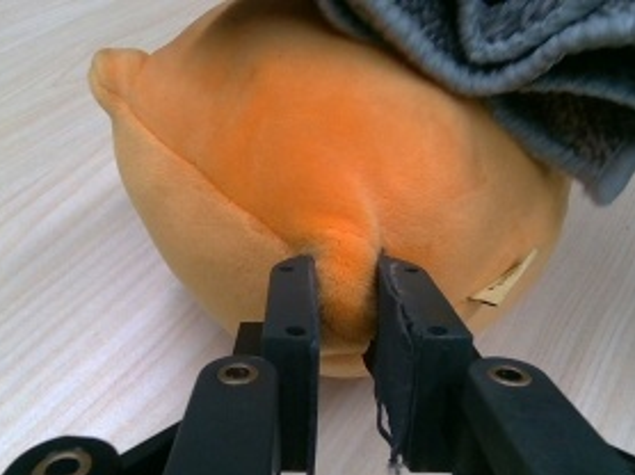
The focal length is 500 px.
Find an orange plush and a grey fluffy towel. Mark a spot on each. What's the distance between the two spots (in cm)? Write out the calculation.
Orange plush: at (300, 149), depth ≈ 10.7 cm
Grey fluffy towel: at (588, 69), depth ≈ 11.0 cm
Gap across the image ≈ 6.7 cm
Depth gap = 11.0 - 10.7 = 0.3 cm
Distance = √(gap across the image² + depth gap²) = √(6.7² + 0.3²) = 6.7 cm
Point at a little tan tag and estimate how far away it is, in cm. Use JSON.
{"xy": [492, 295], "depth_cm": 13.0}
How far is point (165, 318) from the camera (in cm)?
18.6
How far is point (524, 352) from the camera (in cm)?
18.3
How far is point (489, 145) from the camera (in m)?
0.127
